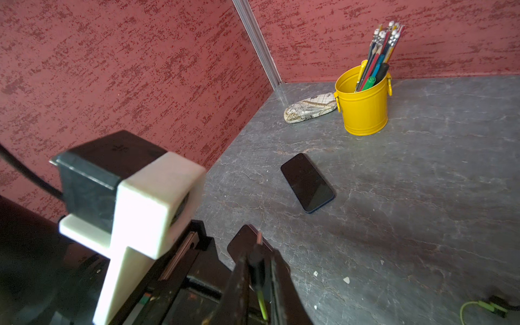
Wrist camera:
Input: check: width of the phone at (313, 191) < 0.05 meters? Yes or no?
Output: No.
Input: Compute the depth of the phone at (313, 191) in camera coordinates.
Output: Its depth is about 0.399 meters.
